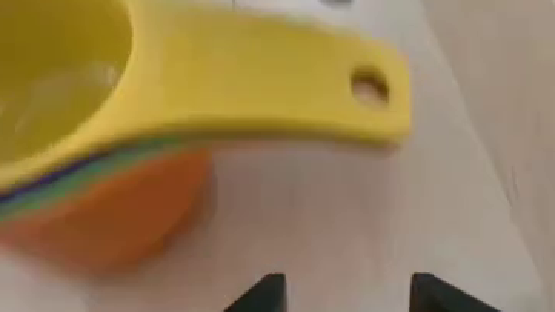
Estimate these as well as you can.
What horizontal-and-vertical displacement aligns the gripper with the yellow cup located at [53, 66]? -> About 8.7 centimeters left and 4.5 centimeters up.
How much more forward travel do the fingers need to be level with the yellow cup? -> The yellow cup: 5.6 centimeters.
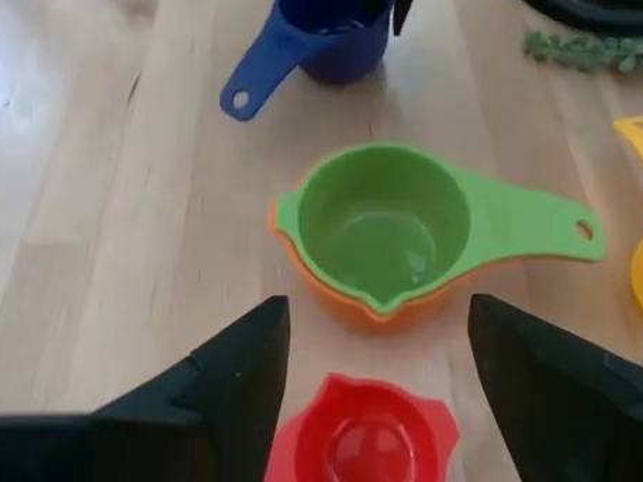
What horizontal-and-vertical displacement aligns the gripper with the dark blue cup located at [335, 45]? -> About 1.5 centimeters left and 7.0 centimeters up.
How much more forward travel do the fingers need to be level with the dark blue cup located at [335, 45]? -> The dark blue cup located at [335, 45]: 20.5 centimeters.
